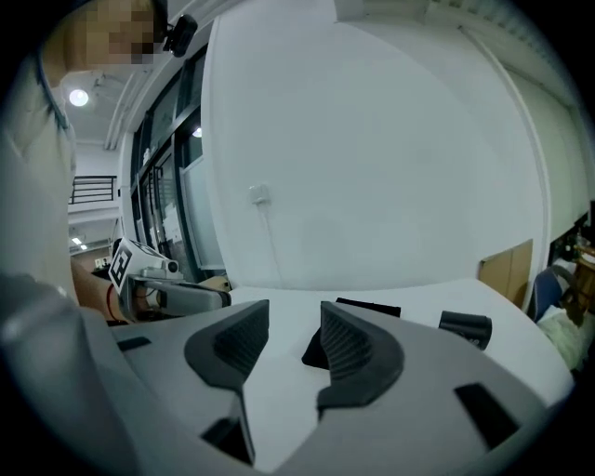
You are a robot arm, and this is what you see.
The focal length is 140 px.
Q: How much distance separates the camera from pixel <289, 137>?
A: about 23.8 in
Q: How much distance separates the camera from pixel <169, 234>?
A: about 67.0 in
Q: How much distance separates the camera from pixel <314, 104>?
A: about 21.0 in
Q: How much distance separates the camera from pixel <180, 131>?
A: about 51.4 in
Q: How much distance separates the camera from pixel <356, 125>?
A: about 19.6 in
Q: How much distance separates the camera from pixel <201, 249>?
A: about 59.3 in
